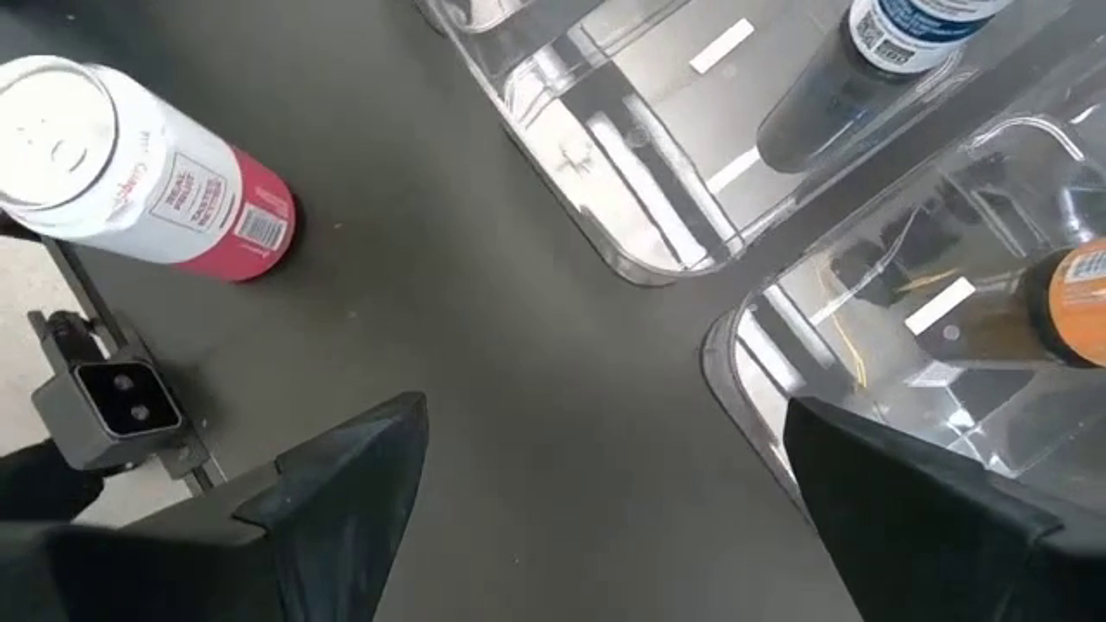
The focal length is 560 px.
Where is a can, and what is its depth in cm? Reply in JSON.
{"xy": [125, 182], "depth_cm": 19.8}
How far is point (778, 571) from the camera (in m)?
0.285
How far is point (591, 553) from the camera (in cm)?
29.3
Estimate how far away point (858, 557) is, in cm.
8.4
